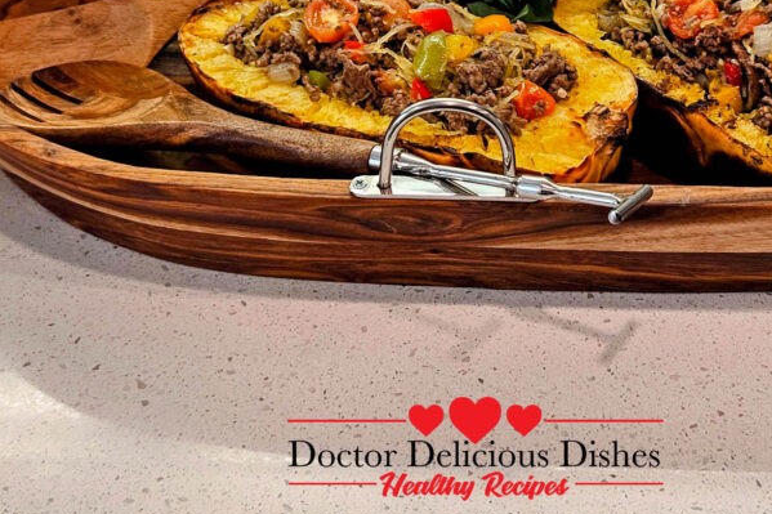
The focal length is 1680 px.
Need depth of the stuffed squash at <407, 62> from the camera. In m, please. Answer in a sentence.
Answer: The camera is 0.763 m from the stuffed squash at <407, 62>.
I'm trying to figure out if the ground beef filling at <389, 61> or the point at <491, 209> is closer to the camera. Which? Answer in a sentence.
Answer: The point at <491, 209> is nearer.
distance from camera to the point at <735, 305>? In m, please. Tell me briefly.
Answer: Around 0.692 m.
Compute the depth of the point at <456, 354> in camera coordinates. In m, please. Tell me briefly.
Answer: Looks like 0.671 m.
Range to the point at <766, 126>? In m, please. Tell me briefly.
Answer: Maybe 0.740 m.
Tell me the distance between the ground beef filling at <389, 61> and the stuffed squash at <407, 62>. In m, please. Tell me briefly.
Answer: Somewhere around 0.009 m.
